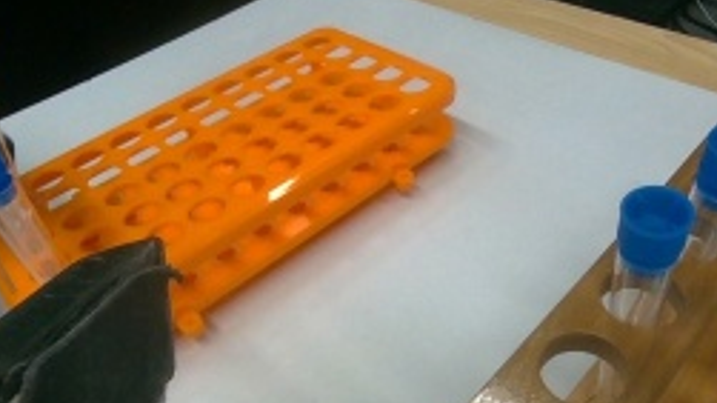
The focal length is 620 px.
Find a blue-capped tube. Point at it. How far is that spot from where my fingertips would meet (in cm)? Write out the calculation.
Where the fingertips would meet: at (436, 269), depth ≈ 11.2 cm
Blue-capped tube: at (655, 207), depth ≈ 14.6 cm
Ahead = object depth − fingertip depth = 14.6 − 11.2 = 3.4 cm
Right of the fingertips ≈ 5.4 cm
Down from the fingertips ≈ -1.3 cm
Straight-line distance = √(ahead² + right² + down²) = √(3.4² + 5.4² + (-1.3)²) = 6.5 cm
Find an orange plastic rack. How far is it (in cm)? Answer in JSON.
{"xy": [244, 164], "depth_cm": 30.9}
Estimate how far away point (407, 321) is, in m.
0.287
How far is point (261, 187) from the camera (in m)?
0.303
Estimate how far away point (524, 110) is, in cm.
39.8
